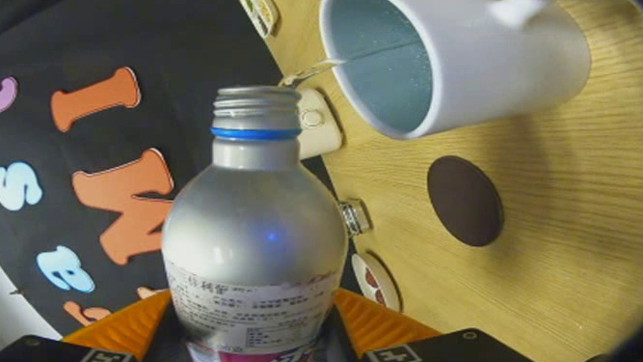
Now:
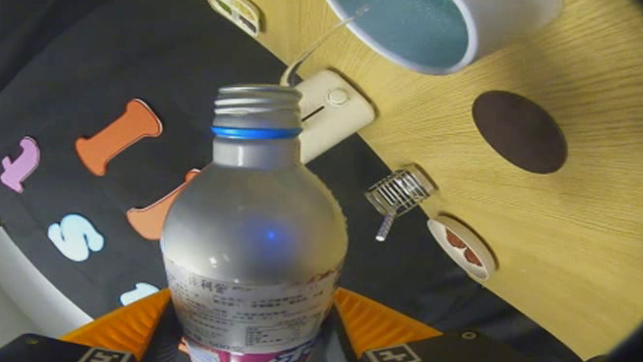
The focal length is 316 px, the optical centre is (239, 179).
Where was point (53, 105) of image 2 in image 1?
[45, 51]
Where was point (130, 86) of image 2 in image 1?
[126, 54]
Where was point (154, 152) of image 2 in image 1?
[121, 122]
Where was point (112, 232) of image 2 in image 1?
[52, 189]
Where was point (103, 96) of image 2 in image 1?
[98, 57]
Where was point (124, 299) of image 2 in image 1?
[47, 257]
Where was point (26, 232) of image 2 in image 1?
out of view
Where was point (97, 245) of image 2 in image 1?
[34, 199]
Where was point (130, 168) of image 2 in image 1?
[93, 132]
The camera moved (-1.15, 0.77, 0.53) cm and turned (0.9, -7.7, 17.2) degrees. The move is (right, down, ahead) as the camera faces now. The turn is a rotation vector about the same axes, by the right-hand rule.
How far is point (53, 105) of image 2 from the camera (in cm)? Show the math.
Match in image 1: (45, 51)
Lens distortion: too large to triangulate
Depth ≈ 84.0 cm
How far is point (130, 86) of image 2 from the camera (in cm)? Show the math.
Match in image 1: (126, 54)
Lens distortion: too large to triangulate
Depth ≈ 81.7 cm
